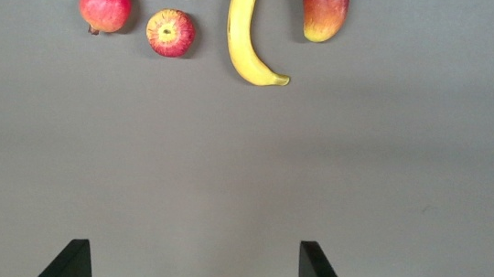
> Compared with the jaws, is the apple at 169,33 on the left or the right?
left
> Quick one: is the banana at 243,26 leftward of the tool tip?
Nope.
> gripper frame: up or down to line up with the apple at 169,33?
up
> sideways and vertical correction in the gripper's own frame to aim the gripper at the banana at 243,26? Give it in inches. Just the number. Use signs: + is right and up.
[2.0, 7.1]
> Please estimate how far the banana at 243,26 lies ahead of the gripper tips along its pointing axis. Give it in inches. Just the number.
15.5
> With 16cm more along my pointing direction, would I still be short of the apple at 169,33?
Yep.
